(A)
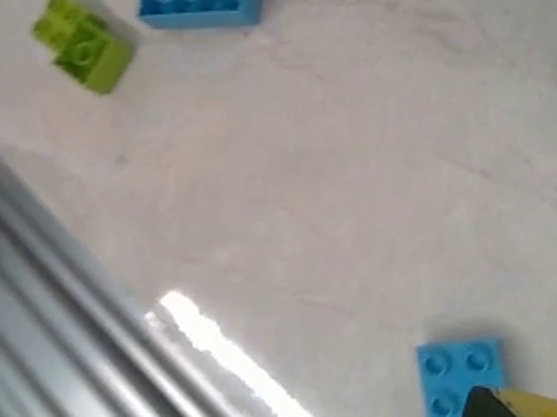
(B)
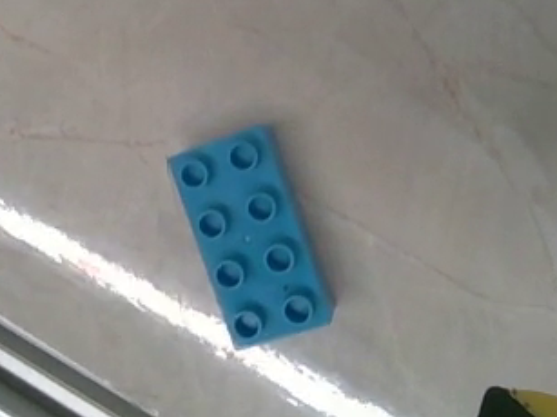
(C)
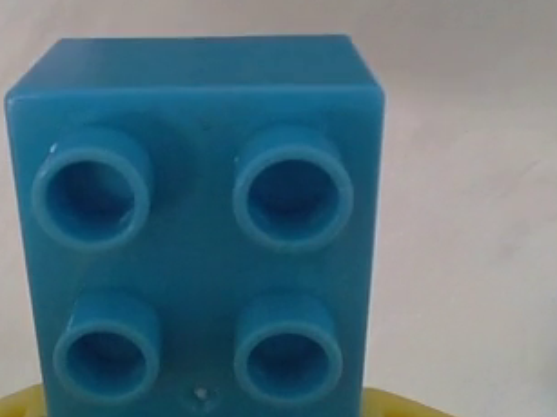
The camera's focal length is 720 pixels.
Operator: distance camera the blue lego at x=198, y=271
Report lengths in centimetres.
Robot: Approx. 6.7 centimetres.
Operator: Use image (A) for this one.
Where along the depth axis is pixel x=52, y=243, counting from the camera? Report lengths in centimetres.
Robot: Approx. 40.8 centimetres.
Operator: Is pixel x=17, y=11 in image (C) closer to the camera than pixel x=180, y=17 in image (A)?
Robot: Yes.
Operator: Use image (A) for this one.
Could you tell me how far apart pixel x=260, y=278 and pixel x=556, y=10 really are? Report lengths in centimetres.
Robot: Approx. 18.1 centimetres.
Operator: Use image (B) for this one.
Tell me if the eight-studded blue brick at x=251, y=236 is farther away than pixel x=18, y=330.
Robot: No.
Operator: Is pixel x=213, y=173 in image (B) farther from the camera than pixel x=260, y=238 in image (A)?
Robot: No.
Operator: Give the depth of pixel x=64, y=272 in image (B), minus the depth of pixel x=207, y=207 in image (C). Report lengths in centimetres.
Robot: 18.3 centimetres.
